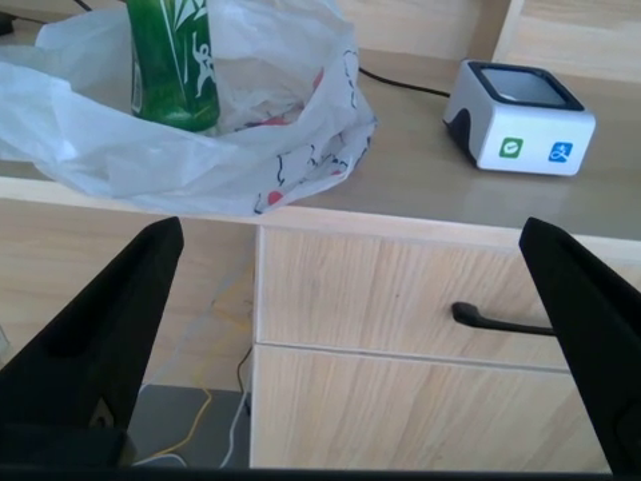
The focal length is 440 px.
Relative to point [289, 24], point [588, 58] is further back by 0.244 m.
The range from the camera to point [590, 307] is 0.095 m.
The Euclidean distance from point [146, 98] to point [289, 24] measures 0.190 m.
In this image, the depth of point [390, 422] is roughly 0.466 m.
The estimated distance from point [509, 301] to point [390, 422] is 0.197 m.
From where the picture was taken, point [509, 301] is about 0.365 m away.
